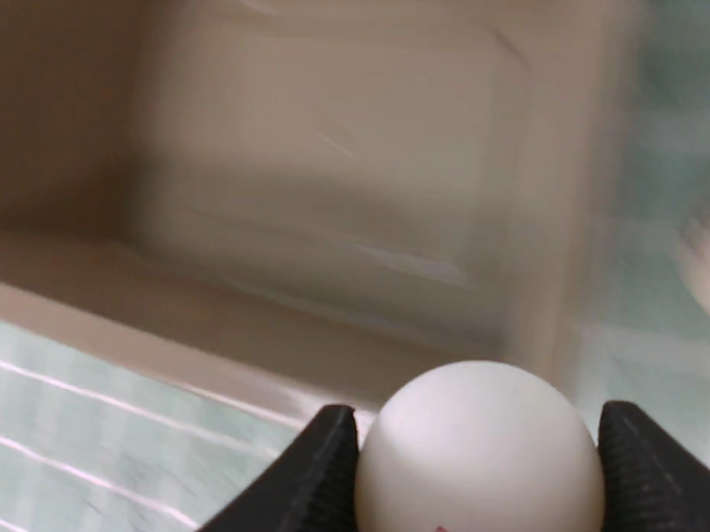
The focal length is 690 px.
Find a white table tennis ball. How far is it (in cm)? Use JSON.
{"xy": [481, 467], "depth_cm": 9.1}
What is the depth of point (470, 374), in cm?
10.3
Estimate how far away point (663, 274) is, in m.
0.280
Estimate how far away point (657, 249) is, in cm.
28.2
